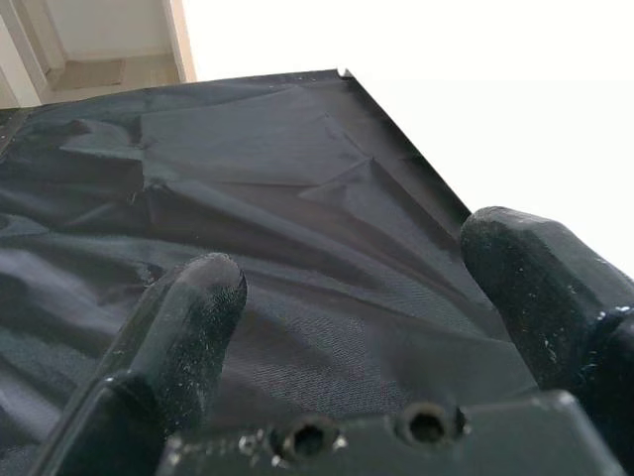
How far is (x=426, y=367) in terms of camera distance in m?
0.185

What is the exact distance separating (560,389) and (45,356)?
19.4 centimetres

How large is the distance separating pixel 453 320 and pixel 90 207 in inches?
9.48

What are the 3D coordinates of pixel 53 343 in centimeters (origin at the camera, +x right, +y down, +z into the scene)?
(-12.0, 4.6, 17.9)

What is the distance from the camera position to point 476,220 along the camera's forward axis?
0.094 m

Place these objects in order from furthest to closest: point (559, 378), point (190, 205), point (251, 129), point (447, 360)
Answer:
point (251, 129), point (190, 205), point (447, 360), point (559, 378)

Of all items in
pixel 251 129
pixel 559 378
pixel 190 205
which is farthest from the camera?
pixel 251 129

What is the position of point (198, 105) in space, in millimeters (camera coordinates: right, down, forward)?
(-139, -157, 456)

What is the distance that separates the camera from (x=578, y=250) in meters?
0.069

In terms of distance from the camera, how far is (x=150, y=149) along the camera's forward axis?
0.354 metres

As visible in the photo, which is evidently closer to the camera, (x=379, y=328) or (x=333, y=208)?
(x=379, y=328)

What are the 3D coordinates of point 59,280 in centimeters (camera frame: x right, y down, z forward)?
(-13.8, 2.0, 21.0)

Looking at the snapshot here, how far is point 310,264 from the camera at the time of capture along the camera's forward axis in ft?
0.780

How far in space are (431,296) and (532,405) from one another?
181 millimetres

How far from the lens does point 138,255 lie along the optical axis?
231 mm

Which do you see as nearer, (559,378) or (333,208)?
(559,378)

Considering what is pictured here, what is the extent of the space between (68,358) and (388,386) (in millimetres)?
140

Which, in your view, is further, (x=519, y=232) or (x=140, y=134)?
(x=140, y=134)

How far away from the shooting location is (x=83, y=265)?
0.220 meters

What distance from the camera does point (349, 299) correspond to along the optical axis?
8.51 inches

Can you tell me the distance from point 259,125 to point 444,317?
29.3cm

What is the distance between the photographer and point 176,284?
0.075m

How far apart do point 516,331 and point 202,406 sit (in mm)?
64
